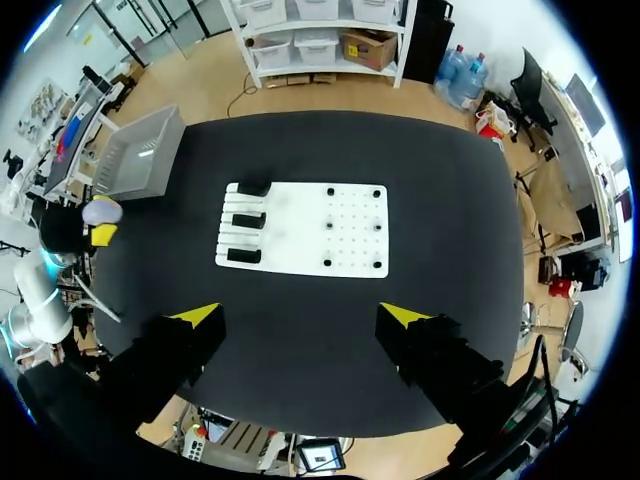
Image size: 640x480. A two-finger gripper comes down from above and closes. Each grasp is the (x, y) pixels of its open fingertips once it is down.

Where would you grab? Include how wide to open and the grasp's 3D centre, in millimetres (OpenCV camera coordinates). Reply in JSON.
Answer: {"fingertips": [[252, 207], [258, 176]], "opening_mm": 61, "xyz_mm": [-94, -74, 368]}

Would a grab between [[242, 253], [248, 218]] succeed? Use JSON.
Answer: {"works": false, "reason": "blocked"}

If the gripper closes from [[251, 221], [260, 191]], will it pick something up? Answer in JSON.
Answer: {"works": false, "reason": "finger_hits_object"}

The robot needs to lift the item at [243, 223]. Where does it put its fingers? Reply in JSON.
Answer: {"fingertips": [[252, 235], [254, 213]]}

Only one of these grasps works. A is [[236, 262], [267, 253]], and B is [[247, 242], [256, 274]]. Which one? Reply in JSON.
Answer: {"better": "B", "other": "finger_hits_object"}

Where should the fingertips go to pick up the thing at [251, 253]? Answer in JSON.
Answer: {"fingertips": [[248, 269], [250, 245]]}

